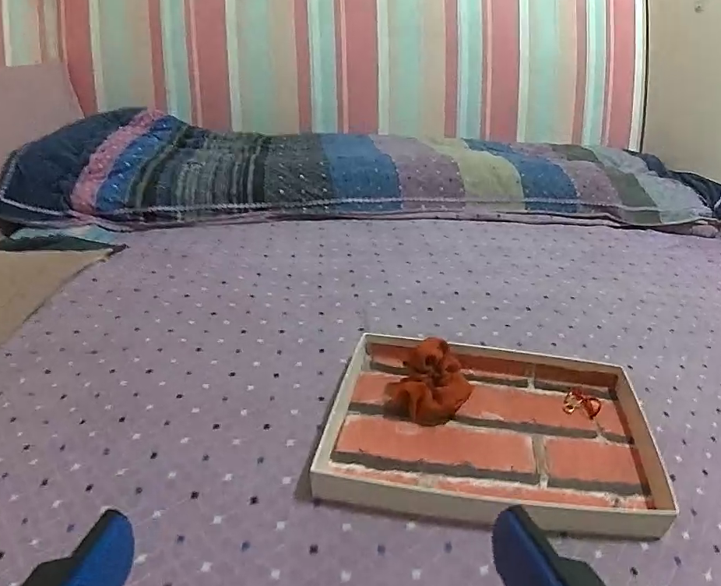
> Find the depth of the spot at (2, 40). (Unit: m) Number only.
1.15
> Who's farther from the camera here, the spot at (331, 456) or the spot at (3, 198)?
spot at (3, 198)
> How much distance separates the camera from the spot at (216, 95)? (Unit: m) Number only.
1.62
> What's the distance to the spot at (145, 82) from the camera position? (Unit: m) Number only.
1.57
> depth of the spot at (254, 88)
(Unit: m) Number only.
1.63
